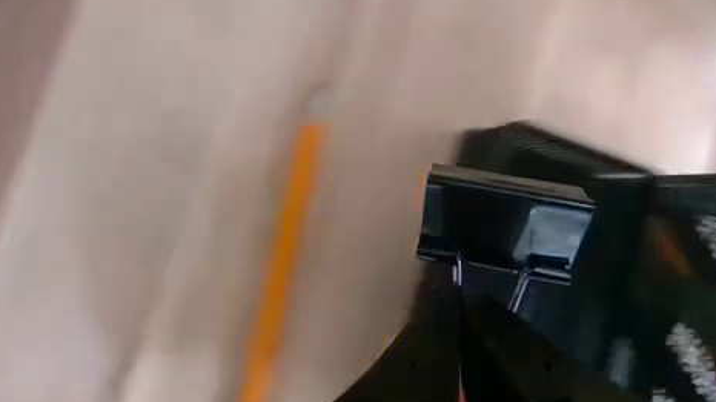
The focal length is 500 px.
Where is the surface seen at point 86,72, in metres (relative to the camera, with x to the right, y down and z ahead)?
(-0.071, -0.034, 0.141)

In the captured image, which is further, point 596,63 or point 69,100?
point 596,63

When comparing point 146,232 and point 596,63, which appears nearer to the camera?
point 146,232

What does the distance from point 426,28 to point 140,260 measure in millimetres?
110

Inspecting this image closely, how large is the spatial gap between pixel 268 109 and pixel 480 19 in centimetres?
7.5

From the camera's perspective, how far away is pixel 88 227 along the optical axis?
0.143 meters

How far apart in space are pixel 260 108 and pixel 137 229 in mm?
48

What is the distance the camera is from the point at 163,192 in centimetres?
14.6

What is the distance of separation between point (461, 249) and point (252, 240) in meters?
0.071

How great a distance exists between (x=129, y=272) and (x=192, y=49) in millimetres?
64

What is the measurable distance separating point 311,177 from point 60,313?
0.252 feet

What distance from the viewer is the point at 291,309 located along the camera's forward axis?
15.4 centimetres

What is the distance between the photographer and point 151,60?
144mm

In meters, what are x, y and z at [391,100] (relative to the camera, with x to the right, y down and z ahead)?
(0.011, -0.031, 0.157)

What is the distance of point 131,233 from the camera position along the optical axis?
0.145 meters

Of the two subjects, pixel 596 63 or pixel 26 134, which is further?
pixel 596 63

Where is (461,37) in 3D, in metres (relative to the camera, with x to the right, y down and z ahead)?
(0.034, -0.053, 0.161)

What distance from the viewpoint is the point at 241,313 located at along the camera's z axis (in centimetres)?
15.1

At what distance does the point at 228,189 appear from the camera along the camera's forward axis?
149 mm

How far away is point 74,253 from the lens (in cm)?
14.2

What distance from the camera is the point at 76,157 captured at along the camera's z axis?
14.2 cm
